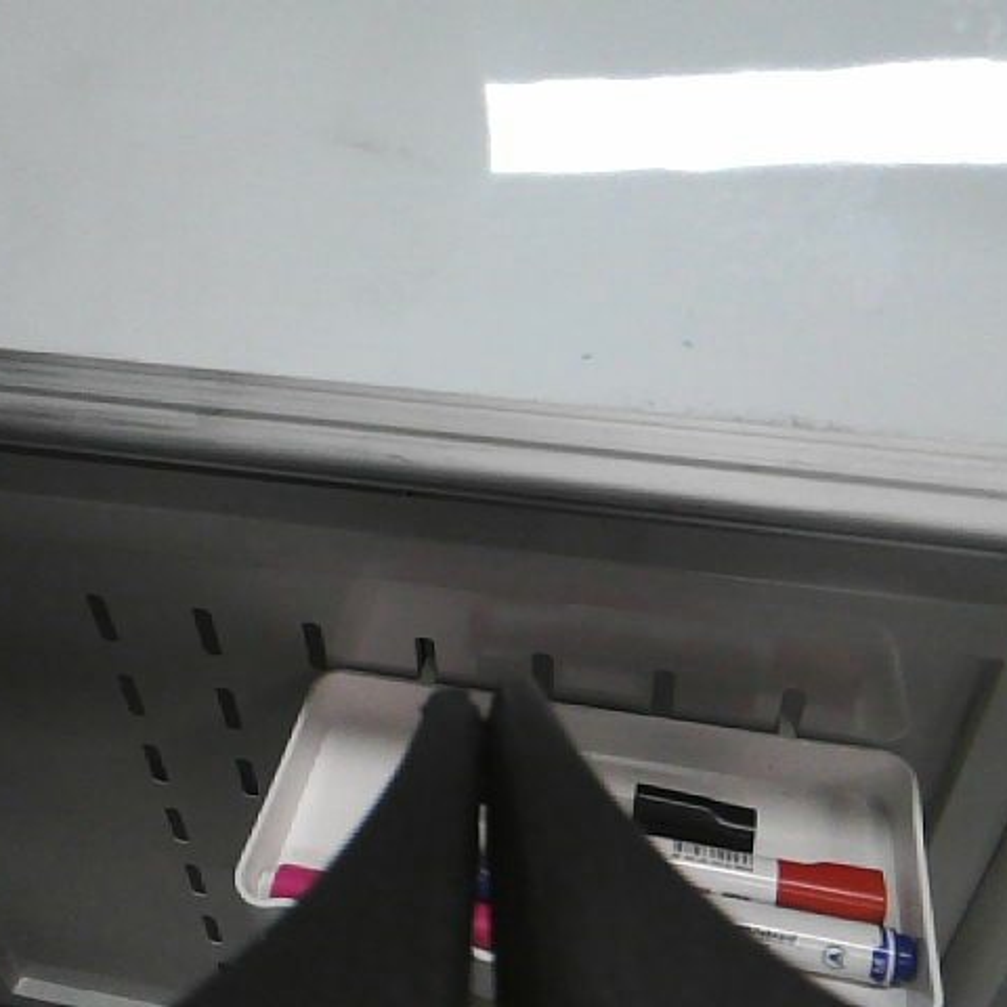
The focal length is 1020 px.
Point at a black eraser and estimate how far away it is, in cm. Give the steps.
Location: (663, 812)
Endpoints: (634, 806), (753, 830)
Apparent size = √((753 - 634)² + (830 - 806)²) = 121 px
Actual size ≈ 3.7 cm
Depth = focal length · actual size / apparent size = 1020 · 3.7 / 121 = 31.2 cm
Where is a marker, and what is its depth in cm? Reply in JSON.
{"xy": [838, 949], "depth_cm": 29.3}
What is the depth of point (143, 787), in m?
0.424
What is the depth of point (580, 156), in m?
0.237
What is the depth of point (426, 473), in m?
0.230
